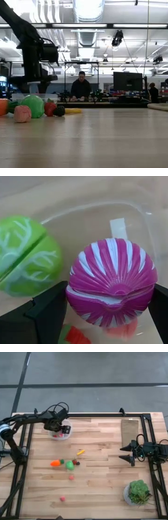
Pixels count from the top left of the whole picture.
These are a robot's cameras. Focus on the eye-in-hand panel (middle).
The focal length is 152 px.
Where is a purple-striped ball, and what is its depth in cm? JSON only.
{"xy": [111, 281], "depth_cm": 7.6}
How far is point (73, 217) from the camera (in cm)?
12.8
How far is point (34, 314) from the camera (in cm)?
6.1
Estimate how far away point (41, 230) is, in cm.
9.5
